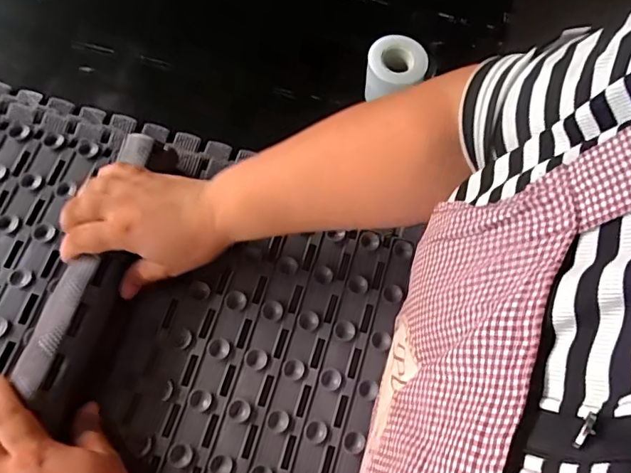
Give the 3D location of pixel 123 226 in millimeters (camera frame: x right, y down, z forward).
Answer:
(-154, -8, 436)

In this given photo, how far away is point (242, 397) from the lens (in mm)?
458

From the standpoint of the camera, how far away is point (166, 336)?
1.565 feet

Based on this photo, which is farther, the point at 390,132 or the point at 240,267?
the point at 240,267

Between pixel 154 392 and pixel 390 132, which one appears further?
pixel 154 392

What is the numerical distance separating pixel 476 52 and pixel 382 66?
0.17m

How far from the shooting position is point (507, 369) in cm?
21.1

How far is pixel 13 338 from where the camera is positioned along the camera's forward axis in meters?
0.47

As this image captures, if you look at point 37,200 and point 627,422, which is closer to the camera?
point 627,422

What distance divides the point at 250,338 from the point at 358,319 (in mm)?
102

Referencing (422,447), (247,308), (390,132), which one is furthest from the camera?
(247,308)

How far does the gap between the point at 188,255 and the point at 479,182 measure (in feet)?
0.85

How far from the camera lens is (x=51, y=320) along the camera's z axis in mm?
439

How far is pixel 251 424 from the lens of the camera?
45.1cm

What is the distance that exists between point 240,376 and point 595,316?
0.34 m

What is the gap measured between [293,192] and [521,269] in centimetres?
21.5

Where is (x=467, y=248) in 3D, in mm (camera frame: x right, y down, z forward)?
(85, 7, 272)

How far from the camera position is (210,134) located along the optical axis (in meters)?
0.58

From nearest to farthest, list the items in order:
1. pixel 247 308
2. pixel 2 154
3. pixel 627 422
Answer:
pixel 627 422
pixel 247 308
pixel 2 154

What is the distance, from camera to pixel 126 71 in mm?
614

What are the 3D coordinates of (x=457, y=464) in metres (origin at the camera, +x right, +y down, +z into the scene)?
(0.062, 0.098, 0.209)

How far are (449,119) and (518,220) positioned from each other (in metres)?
0.12

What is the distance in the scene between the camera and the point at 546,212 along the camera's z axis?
0.754ft
